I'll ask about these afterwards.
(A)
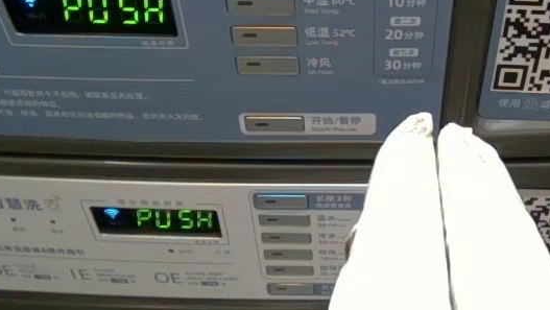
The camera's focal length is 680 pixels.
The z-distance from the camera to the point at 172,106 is 12.7 inches.
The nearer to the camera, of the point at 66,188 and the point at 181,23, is the point at 181,23.
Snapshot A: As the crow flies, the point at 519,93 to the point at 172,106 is 6.2 inches.
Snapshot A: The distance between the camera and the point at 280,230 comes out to 14.9 inches.
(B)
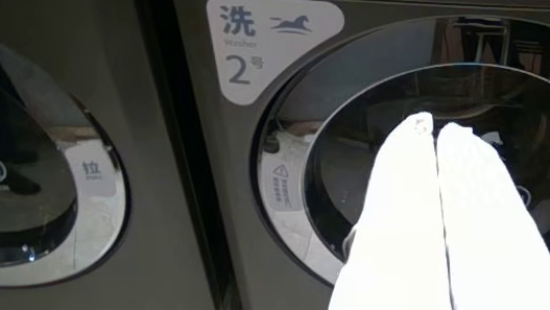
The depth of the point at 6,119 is 37.1 inches.
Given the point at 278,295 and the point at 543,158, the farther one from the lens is the point at 278,295.
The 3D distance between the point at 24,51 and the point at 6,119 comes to 5.3 inches.
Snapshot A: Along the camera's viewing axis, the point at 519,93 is 12.1 inches out.
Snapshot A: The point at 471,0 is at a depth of 10.7 inches.
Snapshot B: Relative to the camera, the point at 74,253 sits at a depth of 43.4 inches.
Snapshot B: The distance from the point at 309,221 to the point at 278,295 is 8.2 inches.
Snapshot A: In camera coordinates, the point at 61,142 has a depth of 13.9 inches.
